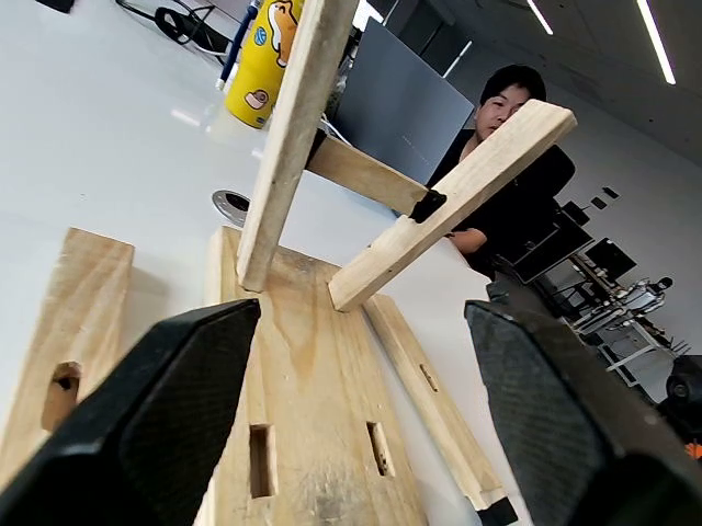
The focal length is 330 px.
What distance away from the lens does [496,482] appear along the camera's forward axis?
0.273 m

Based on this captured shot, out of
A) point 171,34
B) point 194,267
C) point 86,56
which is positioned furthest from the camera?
point 171,34

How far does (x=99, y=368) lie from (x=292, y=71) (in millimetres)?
171

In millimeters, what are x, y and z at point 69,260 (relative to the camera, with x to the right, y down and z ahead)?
(-156, -14, 180)

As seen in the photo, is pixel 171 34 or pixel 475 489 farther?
pixel 171 34

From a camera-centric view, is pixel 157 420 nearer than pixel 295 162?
Yes

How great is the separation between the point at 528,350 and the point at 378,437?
0.627 feet

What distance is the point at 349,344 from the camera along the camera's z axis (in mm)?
273

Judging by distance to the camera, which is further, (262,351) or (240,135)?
(240,135)

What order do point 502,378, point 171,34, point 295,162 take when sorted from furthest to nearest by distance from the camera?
point 171,34
point 295,162
point 502,378

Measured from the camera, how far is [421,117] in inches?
23.01

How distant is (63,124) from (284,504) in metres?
0.341

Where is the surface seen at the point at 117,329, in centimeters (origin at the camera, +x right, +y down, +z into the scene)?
(-12.4, 2.2, 17.3)

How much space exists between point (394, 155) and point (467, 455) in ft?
1.803

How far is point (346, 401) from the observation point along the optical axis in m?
0.230

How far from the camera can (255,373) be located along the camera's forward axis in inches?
7.91

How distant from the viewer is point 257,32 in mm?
459

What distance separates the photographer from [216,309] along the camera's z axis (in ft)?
0.255

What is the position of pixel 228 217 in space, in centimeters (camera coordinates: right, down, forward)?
(-12.7, -6.8, 32.5)

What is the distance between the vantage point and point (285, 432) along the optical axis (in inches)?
7.40

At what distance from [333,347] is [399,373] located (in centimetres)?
9.6

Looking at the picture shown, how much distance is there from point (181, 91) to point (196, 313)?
0.519 m

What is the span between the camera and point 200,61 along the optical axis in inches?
23.12
